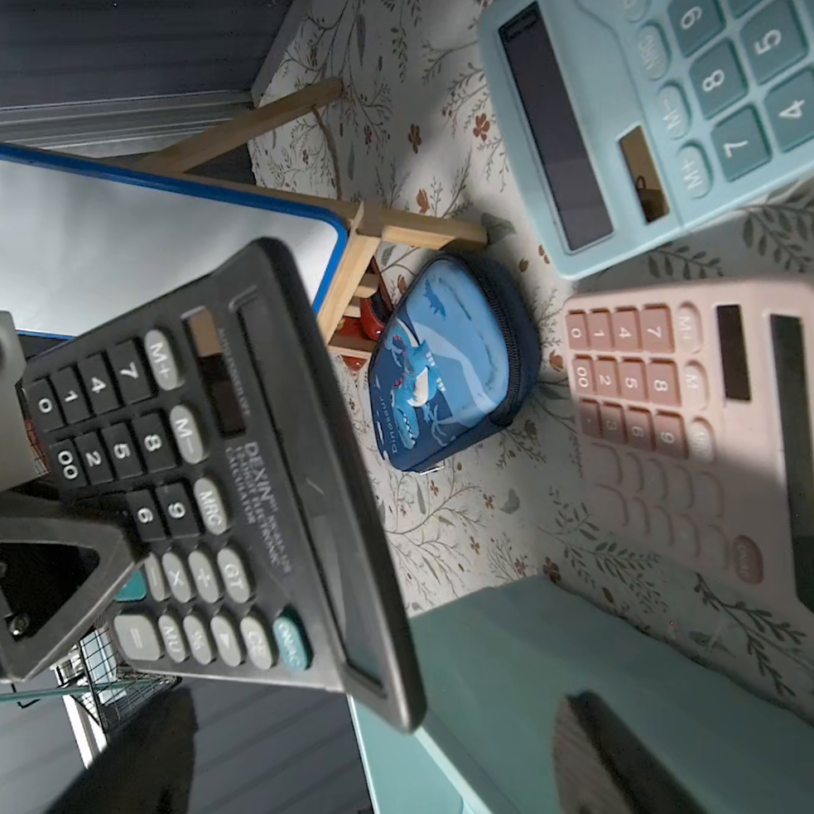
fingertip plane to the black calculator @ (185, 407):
0.07 metres
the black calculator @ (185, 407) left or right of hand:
left
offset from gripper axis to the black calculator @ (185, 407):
left by 0.05 metres and up by 0.02 metres
